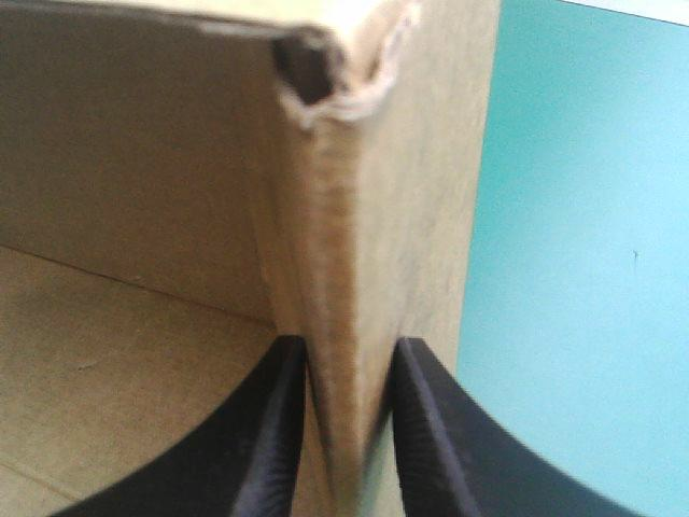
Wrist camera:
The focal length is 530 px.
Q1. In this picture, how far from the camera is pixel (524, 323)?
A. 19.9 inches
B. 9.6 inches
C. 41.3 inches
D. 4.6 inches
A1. B

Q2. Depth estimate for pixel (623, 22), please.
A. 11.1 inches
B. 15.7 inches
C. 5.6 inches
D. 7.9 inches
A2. B

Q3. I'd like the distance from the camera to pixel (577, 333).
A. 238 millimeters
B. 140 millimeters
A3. A

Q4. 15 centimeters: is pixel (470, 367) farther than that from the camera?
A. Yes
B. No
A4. A

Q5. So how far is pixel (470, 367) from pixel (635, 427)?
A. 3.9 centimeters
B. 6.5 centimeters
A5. B

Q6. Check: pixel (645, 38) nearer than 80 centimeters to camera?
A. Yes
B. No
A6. A

